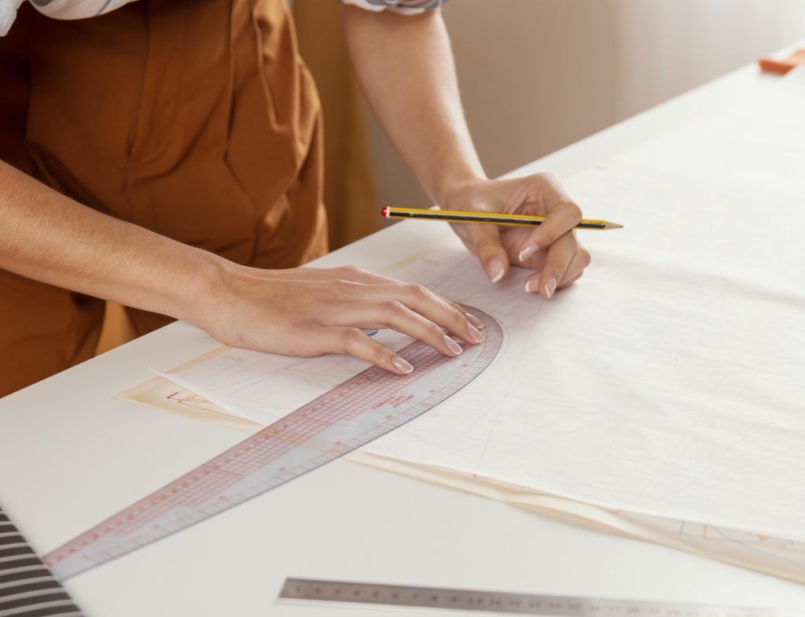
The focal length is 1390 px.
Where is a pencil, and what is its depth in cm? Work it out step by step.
Location: (490, 218)
Edges: (380, 211), (623, 226)
Apparent span = √((623 − 380)² + (226 − 211)²) = 243 px
Physical span ≈ 16.5 cm
Depth = focal length × physical span / apparent span = 1390 × 16.5 / 243 = 94.4 cm
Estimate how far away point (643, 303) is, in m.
0.908
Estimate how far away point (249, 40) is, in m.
1.136
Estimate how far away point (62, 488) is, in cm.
75.1
